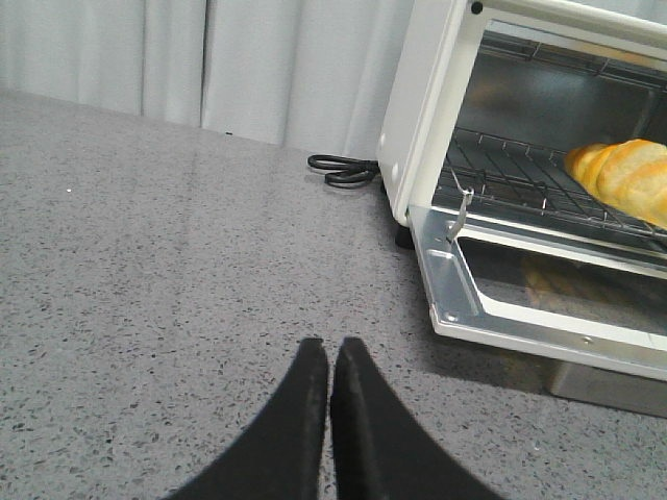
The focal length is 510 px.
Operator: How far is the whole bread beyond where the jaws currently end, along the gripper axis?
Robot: About 10.5 in
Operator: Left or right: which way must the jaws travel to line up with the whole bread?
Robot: Right
